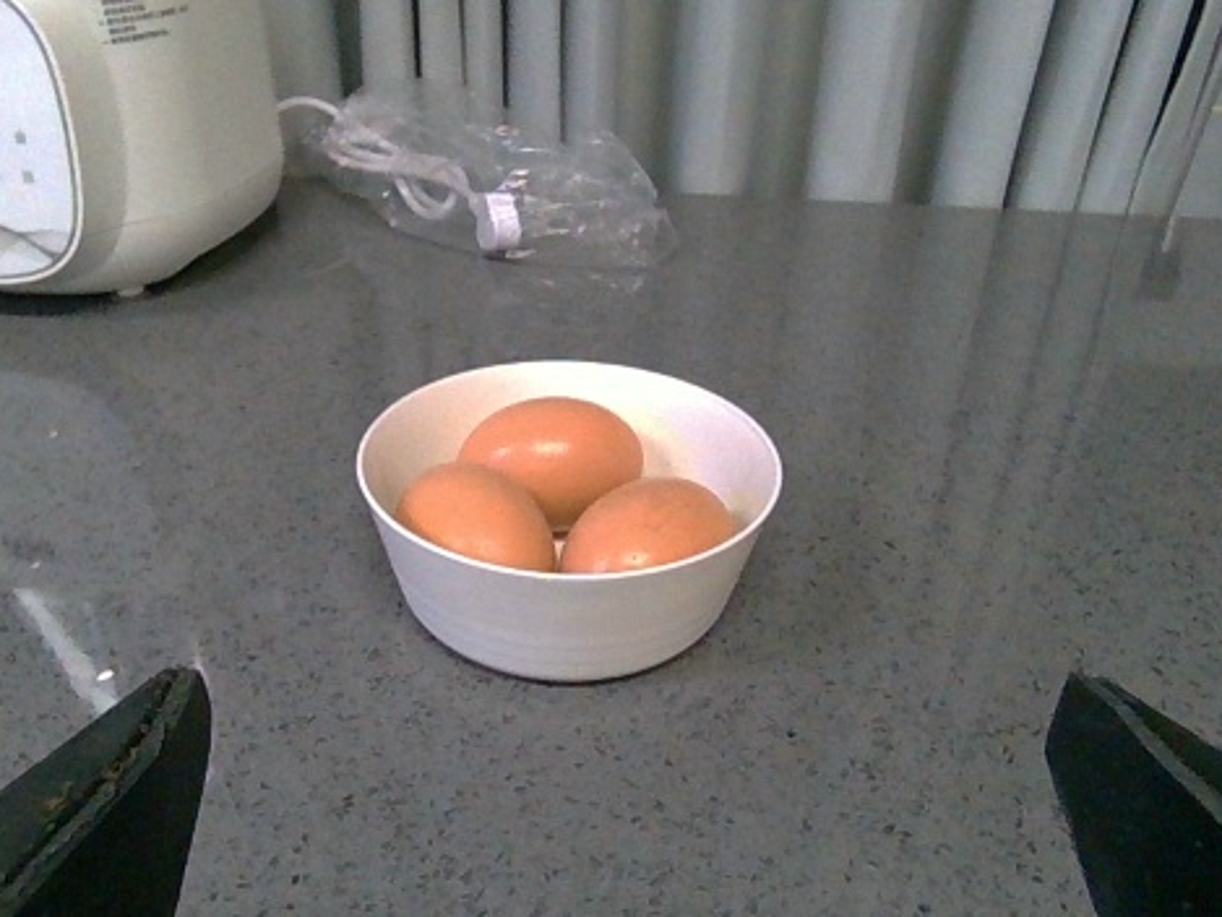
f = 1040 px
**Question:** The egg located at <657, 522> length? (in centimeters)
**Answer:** 4.4

